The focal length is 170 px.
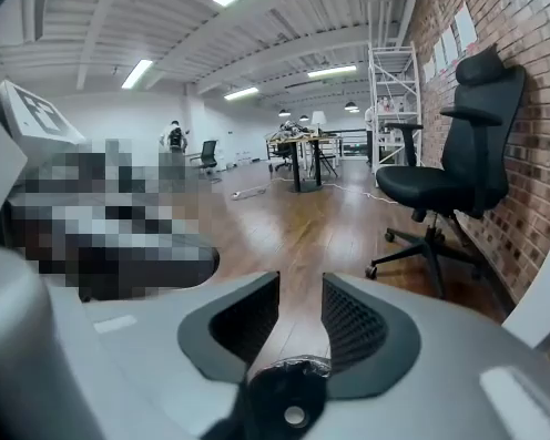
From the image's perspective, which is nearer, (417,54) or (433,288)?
(433,288)

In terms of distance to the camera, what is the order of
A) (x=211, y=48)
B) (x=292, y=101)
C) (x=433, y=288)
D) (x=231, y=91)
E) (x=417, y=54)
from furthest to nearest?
(x=292, y=101), (x=231, y=91), (x=211, y=48), (x=417, y=54), (x=433, y=288)

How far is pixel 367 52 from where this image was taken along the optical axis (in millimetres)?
2261

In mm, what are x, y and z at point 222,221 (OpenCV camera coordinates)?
(-546, 18, 1743)

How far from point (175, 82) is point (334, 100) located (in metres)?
4.516

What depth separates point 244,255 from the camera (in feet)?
3.817

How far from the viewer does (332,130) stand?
4420 millimetres

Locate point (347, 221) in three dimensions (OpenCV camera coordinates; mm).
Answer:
(606, 22, 1325)

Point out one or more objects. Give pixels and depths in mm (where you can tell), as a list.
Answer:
- bin (273, 401)
- black office chair (449, 160): 547 mm
- cup (294, 415)

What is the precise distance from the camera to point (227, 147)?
501.7cm

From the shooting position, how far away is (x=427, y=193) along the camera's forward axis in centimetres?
40.1

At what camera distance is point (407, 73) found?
1.368 meters

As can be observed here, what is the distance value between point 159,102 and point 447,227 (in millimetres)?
5469

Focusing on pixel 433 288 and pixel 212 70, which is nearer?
pixel 433 288

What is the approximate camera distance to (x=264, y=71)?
10.712 feet

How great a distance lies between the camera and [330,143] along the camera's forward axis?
123.65 inches

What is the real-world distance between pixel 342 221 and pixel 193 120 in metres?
4.627

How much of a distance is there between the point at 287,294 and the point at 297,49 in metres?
3.801
